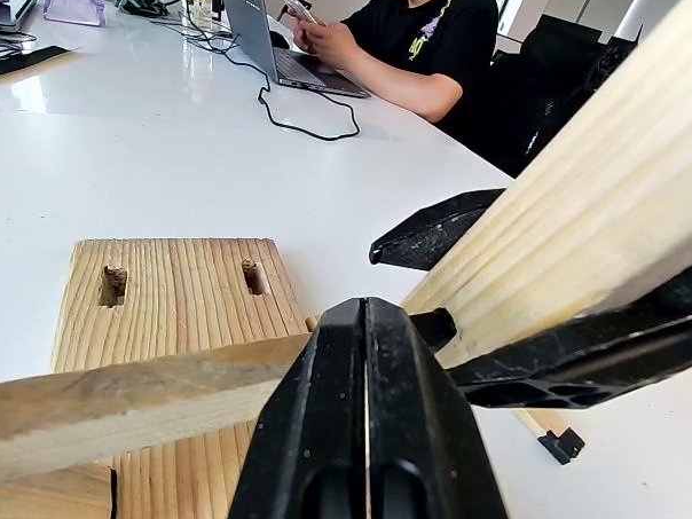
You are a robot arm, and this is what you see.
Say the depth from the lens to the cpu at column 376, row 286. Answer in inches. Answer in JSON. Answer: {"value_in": null}
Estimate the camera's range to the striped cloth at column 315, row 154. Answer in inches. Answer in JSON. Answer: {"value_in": null}
